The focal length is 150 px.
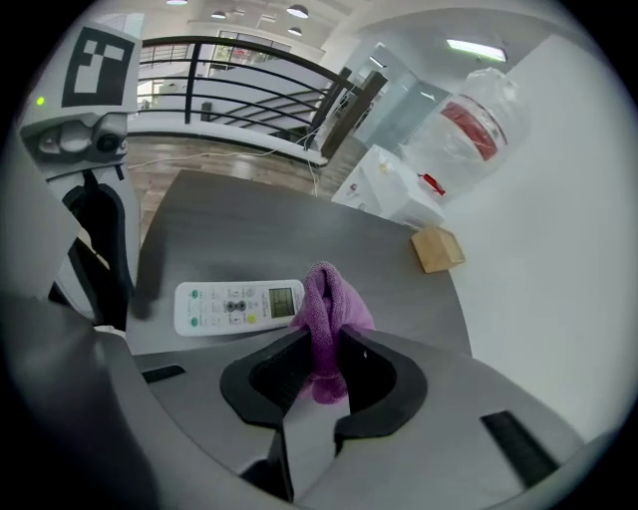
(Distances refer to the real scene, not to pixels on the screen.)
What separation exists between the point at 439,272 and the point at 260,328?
52.9 centimetres

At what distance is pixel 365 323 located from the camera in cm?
11.2

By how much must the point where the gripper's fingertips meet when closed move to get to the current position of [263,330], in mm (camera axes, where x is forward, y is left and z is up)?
(29, 54, -24)

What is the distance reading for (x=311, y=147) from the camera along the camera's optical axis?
69.88 inches

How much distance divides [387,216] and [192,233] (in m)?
0.446

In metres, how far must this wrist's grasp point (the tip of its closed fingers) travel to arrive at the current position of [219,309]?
0.090

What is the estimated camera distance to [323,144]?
1.711 metres

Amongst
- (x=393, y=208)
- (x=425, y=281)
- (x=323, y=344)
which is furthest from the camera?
(x=393, y=208)

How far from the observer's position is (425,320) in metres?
0.284

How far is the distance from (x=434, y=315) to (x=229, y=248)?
0.442 meters

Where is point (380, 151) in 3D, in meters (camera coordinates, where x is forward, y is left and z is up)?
(0.443, -0.192, 0.352)

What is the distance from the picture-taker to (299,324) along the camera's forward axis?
0.106 metres

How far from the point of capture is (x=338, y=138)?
1588 millimetres

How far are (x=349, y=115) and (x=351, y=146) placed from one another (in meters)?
1.991

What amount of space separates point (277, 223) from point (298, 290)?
0.350ft

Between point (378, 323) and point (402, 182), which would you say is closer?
point (378, 323)

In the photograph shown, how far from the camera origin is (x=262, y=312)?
13.8 centimetres

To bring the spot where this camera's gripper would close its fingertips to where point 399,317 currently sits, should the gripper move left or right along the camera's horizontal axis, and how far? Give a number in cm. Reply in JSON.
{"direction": "right", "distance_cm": 14.4}

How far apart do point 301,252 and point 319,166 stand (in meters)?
2.013

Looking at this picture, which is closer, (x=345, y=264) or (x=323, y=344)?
(x=323, y=344)

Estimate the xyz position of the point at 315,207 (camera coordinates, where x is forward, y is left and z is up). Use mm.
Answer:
(272, 16, 86)

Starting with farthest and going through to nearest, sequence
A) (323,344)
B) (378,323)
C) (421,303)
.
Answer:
1. (421,303)
2. (378,323)
3. (323,344)

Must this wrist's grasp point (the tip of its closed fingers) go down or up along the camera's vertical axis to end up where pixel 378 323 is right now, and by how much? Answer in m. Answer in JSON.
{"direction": "down", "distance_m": 0.058}

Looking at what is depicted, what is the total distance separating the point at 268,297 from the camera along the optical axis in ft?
0.486

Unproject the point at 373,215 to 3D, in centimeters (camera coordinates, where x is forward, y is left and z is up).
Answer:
(36.2, -12.3, 9.6)

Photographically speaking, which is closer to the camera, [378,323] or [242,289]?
[242,289]

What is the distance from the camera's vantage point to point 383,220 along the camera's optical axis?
0.376 m
